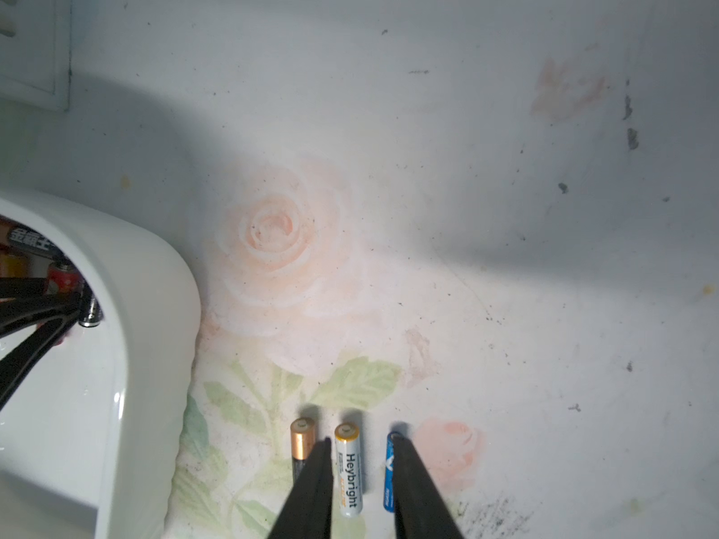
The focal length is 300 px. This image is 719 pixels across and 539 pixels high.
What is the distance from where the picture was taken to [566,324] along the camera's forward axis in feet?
0.511

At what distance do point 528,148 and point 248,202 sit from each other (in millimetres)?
141

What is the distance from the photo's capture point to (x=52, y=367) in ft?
0.626

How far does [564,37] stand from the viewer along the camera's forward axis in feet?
0.449

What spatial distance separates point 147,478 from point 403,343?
147mm

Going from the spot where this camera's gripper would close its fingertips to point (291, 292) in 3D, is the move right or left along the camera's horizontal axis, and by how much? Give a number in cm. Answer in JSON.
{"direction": "left", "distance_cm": 3.6}

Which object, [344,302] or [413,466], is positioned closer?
[413,466]

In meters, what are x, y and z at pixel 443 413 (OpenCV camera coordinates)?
(0.047, 0.076, 0.170)

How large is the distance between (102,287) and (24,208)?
0.037 m

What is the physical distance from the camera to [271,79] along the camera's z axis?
0.499 ft

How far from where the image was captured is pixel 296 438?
0.168m

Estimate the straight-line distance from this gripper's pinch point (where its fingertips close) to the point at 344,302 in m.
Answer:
0.080

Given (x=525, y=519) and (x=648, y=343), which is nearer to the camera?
(x=648, y=343)

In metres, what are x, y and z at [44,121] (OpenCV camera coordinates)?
(-0.178, -0.078, 0.168)

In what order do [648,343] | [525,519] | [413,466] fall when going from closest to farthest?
[413,466]
[648,343]
[525,519]

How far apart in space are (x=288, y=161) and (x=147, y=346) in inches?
4.04

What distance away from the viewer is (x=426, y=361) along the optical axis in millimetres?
166

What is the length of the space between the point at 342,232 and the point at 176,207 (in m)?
0.095

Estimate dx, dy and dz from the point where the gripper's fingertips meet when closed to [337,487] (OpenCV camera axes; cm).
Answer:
(-1.2, 7.2, 8.9)

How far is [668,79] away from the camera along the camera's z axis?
135 mm

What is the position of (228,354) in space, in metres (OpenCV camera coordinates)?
(-0.078, 0.047, 0.178)

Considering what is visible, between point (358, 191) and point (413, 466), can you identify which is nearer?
point (413, 466)

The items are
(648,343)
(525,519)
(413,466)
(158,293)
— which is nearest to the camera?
(413,466)

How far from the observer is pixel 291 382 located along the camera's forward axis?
0.176 meters

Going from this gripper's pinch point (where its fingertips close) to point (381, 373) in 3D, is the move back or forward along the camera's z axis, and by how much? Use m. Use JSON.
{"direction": "forward", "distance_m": 0.076}

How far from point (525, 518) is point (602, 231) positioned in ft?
0.509

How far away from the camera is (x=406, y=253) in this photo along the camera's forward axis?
0.519 feet
